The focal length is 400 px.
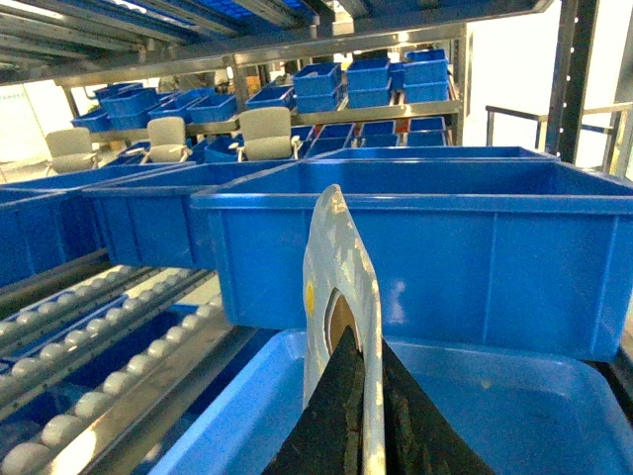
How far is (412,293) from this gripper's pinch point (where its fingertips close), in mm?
334

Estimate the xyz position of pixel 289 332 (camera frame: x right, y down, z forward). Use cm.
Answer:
(-4.0, 10.1, 46.1)

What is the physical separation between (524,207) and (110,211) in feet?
2.480

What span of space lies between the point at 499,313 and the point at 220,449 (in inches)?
11.49

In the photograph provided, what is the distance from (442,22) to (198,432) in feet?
3.288

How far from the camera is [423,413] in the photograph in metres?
0.069

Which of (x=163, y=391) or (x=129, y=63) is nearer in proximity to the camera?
(x=163, y=391)

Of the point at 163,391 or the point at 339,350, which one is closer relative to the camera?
the point at 339,350

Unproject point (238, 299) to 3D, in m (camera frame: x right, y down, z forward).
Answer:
(-0.104, 0.066, 0.491)

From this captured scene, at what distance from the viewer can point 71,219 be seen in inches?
32.49

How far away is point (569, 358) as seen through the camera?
382mm

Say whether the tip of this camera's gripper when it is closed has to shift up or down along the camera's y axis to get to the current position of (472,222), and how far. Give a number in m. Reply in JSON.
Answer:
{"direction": "up", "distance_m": 0.046}

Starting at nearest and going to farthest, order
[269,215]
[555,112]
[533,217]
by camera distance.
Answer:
[533,217] → [269,215] → [555,112]

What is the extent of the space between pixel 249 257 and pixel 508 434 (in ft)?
1.024

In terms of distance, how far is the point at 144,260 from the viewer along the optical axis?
82.1cm

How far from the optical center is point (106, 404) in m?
0.428

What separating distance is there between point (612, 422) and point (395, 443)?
1.135 feet

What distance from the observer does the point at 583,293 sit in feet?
1.244

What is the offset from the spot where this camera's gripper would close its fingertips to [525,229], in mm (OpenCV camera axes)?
(181, -39, 271)

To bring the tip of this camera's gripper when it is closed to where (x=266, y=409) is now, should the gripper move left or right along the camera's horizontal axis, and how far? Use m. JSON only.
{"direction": "left", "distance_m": 0.064}

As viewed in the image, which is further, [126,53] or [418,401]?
[126,53]

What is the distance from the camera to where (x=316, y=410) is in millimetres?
69

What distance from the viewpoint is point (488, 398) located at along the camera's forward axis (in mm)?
377

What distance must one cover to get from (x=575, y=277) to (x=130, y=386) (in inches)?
19.22

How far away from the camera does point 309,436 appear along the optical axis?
64 millimetres

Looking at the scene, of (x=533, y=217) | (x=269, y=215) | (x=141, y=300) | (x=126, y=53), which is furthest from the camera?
(x=126, y=53)

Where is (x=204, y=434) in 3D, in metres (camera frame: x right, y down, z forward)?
(-0.096, 0.153, 0.319)
